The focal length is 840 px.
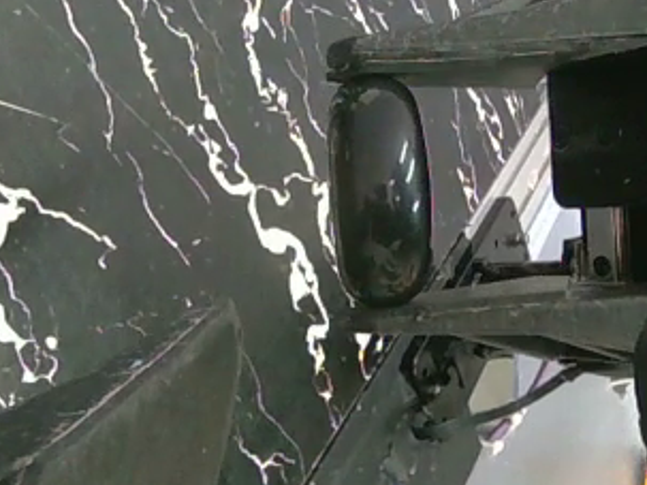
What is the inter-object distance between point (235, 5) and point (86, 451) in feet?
1.067

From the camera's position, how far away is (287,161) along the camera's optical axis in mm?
417

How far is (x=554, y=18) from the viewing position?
0.558 ft

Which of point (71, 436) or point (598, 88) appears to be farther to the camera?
point (598, 88)

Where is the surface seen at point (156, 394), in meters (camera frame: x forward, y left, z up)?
(0.113, 0.021, -0.020)

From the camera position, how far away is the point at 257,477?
38.5 cm

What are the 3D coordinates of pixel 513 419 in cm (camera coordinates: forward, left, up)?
(62.0, -14.4, -13.3)

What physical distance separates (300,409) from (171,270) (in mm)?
107

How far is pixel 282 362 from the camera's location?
405 millimetres

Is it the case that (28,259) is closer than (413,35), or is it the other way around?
(413,35)

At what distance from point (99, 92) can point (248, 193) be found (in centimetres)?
8.9

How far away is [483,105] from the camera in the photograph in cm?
61.2

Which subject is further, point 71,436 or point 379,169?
point 379,169

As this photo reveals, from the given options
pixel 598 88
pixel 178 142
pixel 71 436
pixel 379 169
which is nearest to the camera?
pixel 71 436

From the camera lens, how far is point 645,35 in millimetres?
168

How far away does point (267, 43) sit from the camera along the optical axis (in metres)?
0.408

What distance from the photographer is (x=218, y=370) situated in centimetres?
13.8

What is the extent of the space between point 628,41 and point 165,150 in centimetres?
21.9

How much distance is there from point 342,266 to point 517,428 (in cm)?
50.0

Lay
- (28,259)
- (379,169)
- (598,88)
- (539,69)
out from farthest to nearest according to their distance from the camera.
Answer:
(28,259) → (598,88) → (539,69) → (379,169)

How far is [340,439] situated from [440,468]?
112mm

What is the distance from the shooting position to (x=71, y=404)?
0.104 meters

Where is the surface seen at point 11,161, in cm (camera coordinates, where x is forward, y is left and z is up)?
(29.3, 10.2, 2.7)
